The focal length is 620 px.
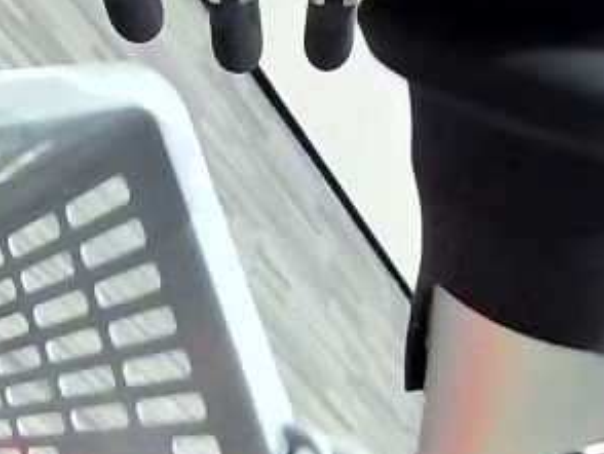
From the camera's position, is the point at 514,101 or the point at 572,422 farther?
the point at 572,422

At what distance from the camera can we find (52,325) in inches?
10.42

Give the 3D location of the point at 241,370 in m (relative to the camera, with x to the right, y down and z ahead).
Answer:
(-0.020, 0.046, 0.213)

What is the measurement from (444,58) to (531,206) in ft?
0.062

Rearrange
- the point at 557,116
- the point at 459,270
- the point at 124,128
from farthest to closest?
the point at 124,128, the point at 459,270, the point at 557,116

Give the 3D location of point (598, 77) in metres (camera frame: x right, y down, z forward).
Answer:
(0.026, -0.013, 0.050)

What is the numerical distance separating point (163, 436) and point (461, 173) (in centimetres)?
20.7

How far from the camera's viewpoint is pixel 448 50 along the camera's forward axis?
0.058 metres

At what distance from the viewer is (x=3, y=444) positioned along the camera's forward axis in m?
0.316

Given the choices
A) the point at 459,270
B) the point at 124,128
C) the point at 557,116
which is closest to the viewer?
the point at 557,116

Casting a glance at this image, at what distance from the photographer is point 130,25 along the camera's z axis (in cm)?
18.1

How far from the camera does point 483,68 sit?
0.056m

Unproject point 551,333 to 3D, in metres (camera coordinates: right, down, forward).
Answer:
(0.030, 0.013, 0.075)

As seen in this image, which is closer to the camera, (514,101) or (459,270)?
(514,101)

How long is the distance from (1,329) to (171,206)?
0.422 feet

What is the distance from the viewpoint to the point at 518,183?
6.4 centimetres

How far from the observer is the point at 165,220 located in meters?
0.210

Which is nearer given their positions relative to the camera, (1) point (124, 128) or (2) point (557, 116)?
(2) point (557, 116)

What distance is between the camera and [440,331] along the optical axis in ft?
0.299

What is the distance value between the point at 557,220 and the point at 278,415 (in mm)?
172

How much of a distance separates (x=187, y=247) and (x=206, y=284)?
0.014m

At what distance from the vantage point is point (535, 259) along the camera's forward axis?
0.069 metres

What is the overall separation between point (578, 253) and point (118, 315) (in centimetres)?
20.3
